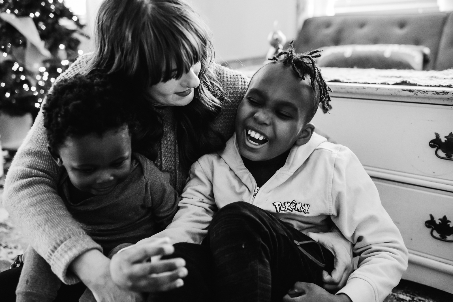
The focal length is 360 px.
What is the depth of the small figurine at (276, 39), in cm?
174.0
